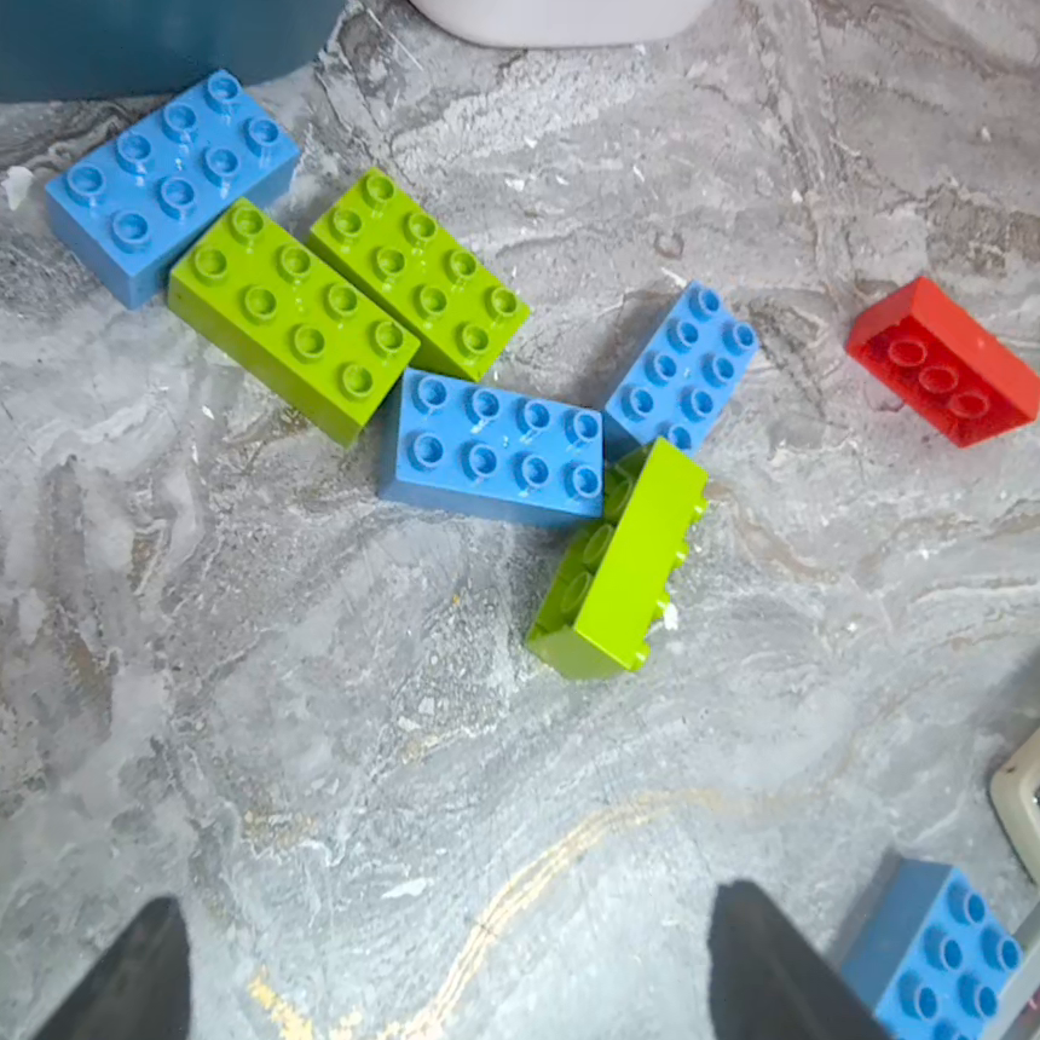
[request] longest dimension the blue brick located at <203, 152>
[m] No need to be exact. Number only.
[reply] 0.06
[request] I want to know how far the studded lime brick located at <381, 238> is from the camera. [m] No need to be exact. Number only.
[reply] 0.24
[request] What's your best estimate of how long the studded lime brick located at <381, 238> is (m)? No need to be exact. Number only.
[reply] 0.06
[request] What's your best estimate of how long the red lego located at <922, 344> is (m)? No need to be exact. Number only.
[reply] 0.07
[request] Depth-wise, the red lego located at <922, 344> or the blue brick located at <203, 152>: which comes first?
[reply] blue brick
